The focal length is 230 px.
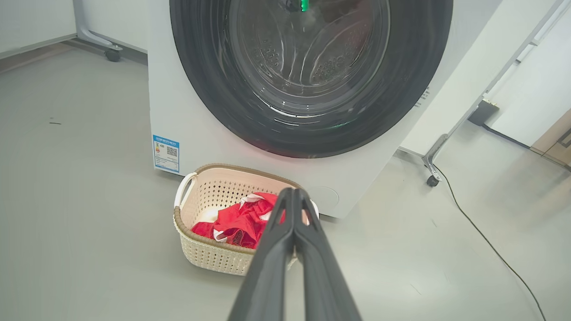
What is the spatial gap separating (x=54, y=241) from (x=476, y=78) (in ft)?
4.884

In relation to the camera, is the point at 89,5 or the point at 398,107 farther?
the point at 89,5

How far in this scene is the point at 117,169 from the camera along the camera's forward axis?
0.536 metres

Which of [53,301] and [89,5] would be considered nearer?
[53,301]

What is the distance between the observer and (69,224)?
414mm

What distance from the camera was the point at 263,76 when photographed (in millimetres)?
497

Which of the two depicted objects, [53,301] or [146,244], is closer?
[53,301]

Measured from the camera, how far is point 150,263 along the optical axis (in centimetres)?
44.1

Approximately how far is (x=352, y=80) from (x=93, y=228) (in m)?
0.590

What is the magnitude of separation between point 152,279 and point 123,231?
0.384 feet

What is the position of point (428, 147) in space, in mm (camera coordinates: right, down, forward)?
(777, -72, 1219)

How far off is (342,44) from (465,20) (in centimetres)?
21.9

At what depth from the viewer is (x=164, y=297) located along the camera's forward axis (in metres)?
0.413

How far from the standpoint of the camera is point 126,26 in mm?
981

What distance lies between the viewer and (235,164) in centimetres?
63.6

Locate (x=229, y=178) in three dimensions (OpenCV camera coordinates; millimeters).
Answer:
(-133, 44, 551)

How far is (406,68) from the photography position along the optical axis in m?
0.418

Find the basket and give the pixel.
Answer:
(211,258)
